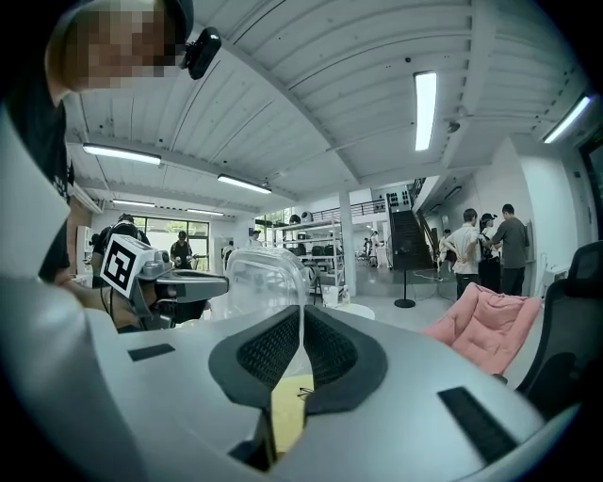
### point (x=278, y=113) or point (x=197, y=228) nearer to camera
point (x=278, y=113)

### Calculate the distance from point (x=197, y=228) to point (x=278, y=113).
5.4 metres

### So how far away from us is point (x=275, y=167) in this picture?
2.7 metres

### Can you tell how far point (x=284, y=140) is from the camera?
2.0 metres

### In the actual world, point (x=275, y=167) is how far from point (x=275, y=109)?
1.4 metres

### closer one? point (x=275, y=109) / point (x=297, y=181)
point (x=275, y=109)

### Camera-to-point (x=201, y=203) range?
3.8 metres

